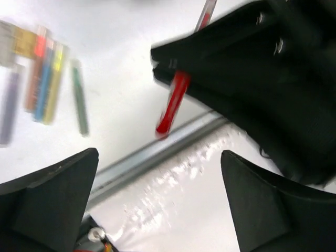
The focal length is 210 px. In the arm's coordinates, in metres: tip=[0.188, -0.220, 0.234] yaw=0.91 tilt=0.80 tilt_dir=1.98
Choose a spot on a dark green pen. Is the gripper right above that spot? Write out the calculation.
Dark green pen: pixel (79, 105)
Where the gripper would land: (105, 115)
Gap right in the picture ≈ -0.038 m
Gap up in the picture ≈ 0.018 m
Picture right, in the arm's axes = (cos(yaw), sin(yaw)) = (cos(0.91), sin(0.91)) = (0.614, 0.790)
Picture up, in the arm's axes = (-sin(yaw), cos(yaw)) = (-0.790, 0.614)
Move = gap right · picture right + gap up · picture up = -0.038 · (0.614, 0.790) + 0.018 · (-0.790, 0.614) = (-0.038, -0.019) m
Target = tip + move = (0.188, -0.220) + (-0.038, -0.019) = (0.150, -0.239) m
Length of the move = √((-0.038)² + (-0.019)²) = 0.042 m
Lined up (within 0.02 m)? 0.042 ≥ 0.02, so no
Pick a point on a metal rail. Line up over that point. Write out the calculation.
Metal rail: pixel (157, 153)
Where the gripper would land: (105, 115)
Gap right in the picture ≈ 0.095 m
Gap up in the picture ≈ -0.078 m
Picture right, in the arm's axes = (cos(yaw), sin(yaw)) = (cos(0.91), sin(0.91)) = (0.614, 0.790)
Picture up, in the arm's axes = (-sin(yaw), cos(yaw)) = (-0.790, 0.614)
Move = gap right · picture right + gap up · picture up = 0.095 · (0.614, 0.790) + (-0.078) · (-0.790, 0.614) = (0.120, 0.027) m
Target = tip + move = (0.188, -0.220) + (0.120, 0.027) = (0.308, -0.193) m
Length of the move = √(0.120² + 0.027²) = 0.123 m
Lined up before moving (within 0.02 m)? 0.123 ≥ 0.02, so no
